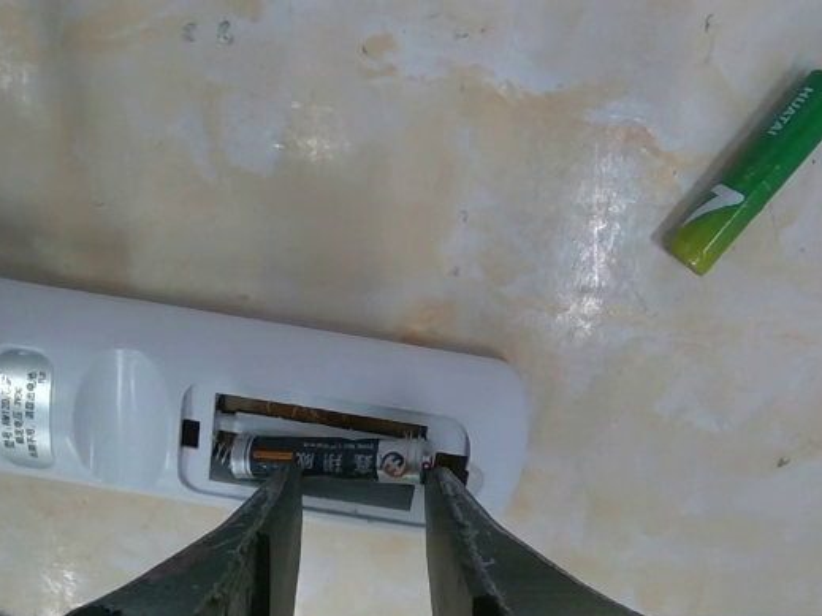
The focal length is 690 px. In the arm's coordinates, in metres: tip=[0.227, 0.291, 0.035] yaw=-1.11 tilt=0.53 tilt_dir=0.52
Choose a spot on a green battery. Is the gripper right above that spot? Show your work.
Green battery: at (821, 98)
Where the gripper would land: (362, 478)
Offset right in the picture: about 0.087 m
Offset up in the picture: about 0.079 m
Picture right, in the arm's axes = (cos(yaw), sin(yaw)) = (cos(-1.11), sin(-1.11)) = (0.445, -0.896)
Picture up, in the arm's axes = (-sin(yaw), cos(yaw)) = (0.896, 0.445)
Move = offset right * picture right + offset up * picture up = 0.087 * (0.445, -0.896) + 0.079 * (0.896, 0.445) = (0.109, -0.043) m
Target = tip + move = (0.227, 0.291) + (0.109, -0.043) = (0.336, 0.248) m
Distance to move = sqrt(0.109^2 + (-0.043)^2) = 0.117 m
Lined up (within 0.02 m)? 0.117 >= 0.02, so no
